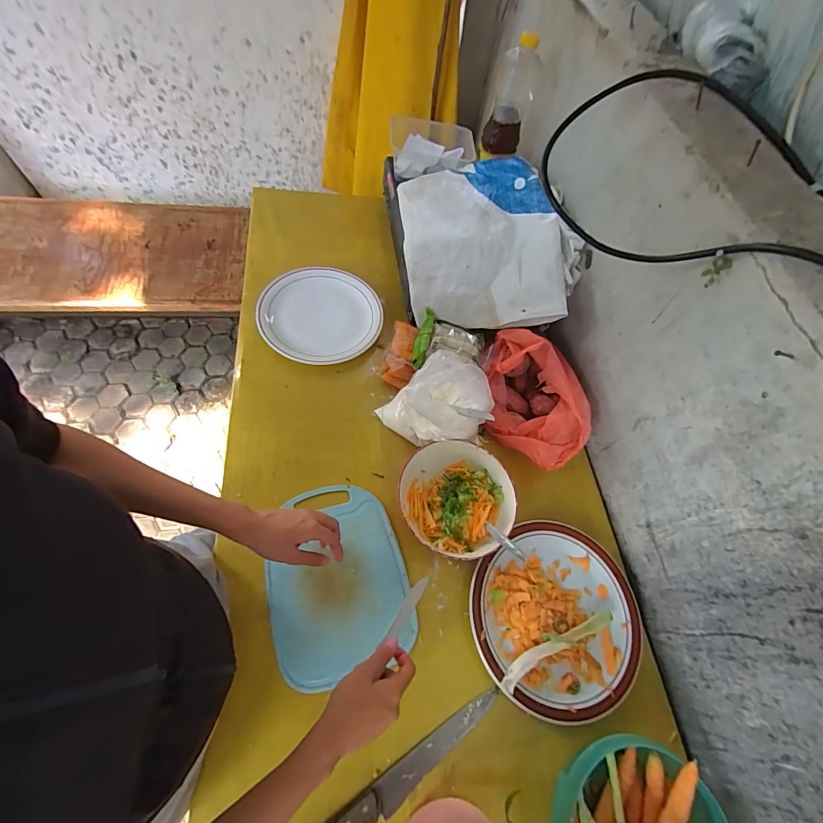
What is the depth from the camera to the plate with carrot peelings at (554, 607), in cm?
54.5
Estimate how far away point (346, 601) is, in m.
0.545
